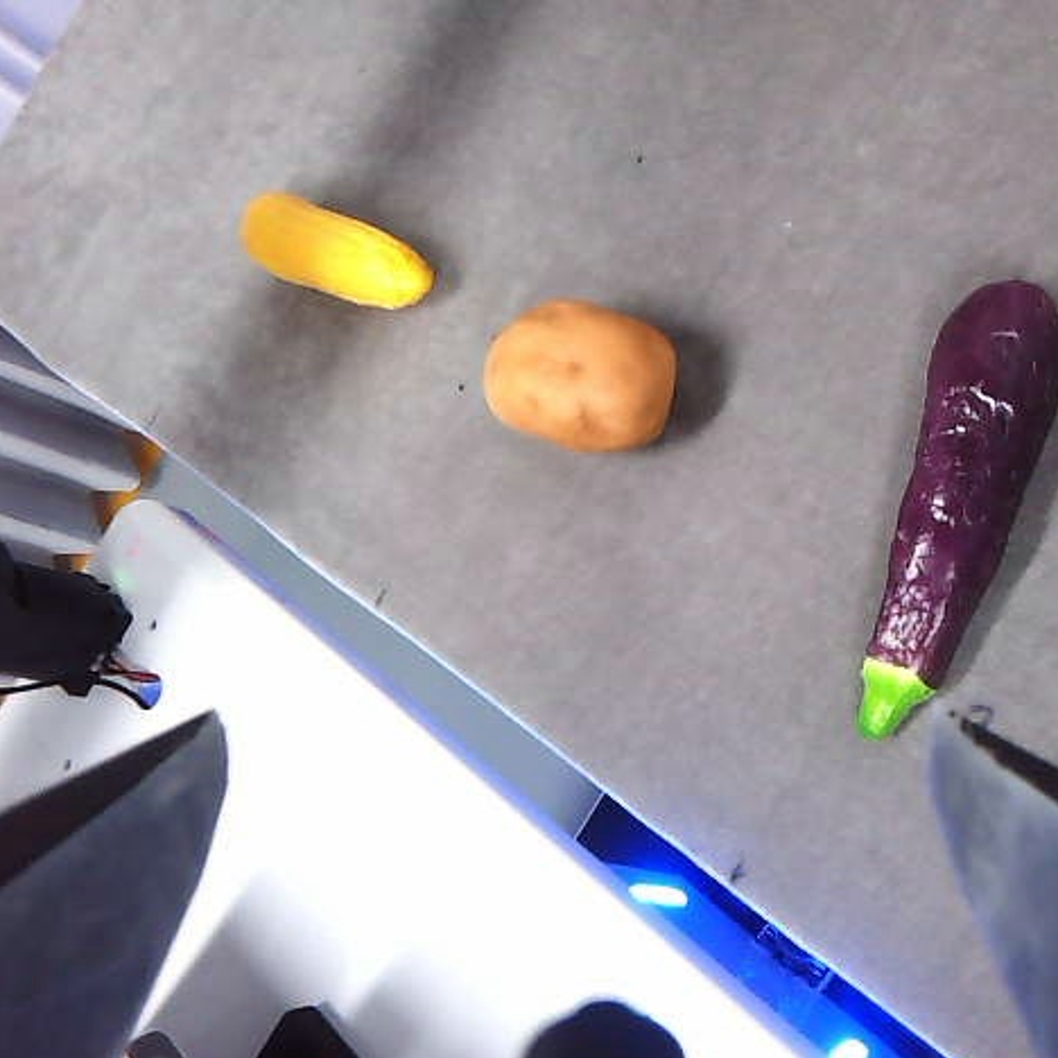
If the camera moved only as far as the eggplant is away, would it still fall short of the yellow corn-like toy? Yes.
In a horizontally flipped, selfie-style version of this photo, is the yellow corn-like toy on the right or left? Right.
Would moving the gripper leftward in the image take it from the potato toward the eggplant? No.
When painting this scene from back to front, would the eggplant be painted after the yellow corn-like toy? Yes.
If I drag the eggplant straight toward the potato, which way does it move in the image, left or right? Left.
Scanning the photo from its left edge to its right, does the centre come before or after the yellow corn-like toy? After.
